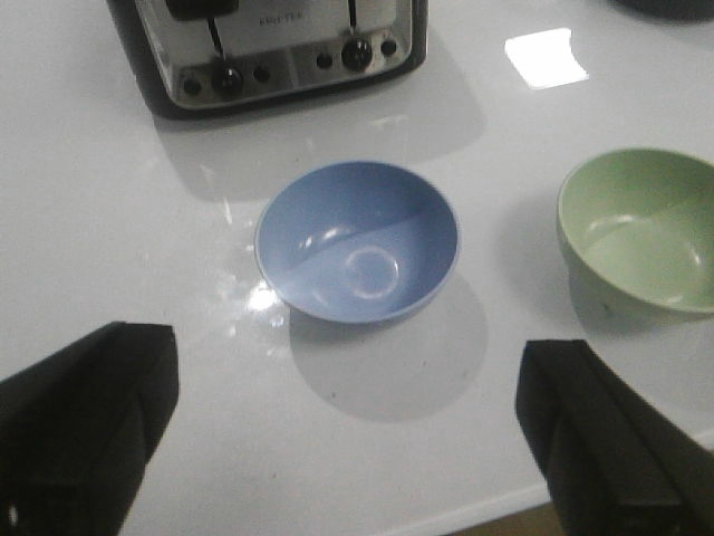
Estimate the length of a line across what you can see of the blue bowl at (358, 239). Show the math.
Physical size: about 13.2 cm
Edge pixels: (256, 242), (457, 242)
Apparent size = 457 - 256 = 201 px
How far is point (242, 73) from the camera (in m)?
0.475
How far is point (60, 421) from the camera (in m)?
0.079
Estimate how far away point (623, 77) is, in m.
0.519
